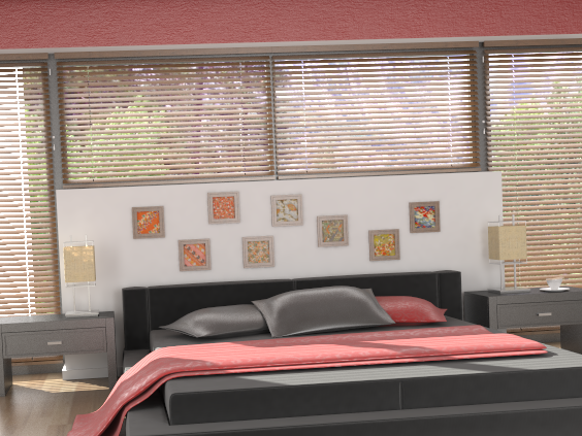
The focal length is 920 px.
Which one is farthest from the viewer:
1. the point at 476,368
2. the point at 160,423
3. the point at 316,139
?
the point at 316,139

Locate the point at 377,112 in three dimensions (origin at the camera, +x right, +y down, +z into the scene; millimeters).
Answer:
(577, -709, 6309)

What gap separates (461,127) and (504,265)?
3.33 feet

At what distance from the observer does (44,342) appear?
5193 millimetres

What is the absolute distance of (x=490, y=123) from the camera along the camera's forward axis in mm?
6471

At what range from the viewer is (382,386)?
365 cm

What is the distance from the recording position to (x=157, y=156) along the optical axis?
604 cm

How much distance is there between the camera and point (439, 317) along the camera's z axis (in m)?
5.28

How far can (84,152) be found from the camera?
600cm

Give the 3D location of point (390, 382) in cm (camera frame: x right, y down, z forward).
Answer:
(39, 66, 365)

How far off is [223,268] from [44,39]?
184 cm

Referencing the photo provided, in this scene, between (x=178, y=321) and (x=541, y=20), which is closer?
(x=178, y=321)

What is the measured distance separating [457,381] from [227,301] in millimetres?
2217

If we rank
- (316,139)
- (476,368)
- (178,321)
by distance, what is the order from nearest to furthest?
(476,368)
(178,321)
(316,139)

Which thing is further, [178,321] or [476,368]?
[178,321]

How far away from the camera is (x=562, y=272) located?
656cm

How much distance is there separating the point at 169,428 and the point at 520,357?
1617mm

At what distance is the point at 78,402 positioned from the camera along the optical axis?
4.90m

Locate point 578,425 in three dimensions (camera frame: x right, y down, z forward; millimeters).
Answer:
(1109, 806, 3626)

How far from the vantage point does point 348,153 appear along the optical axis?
20.6 ft

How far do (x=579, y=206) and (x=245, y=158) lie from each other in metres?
2.37

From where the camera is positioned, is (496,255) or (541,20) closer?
(496,255)

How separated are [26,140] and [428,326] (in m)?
2.81
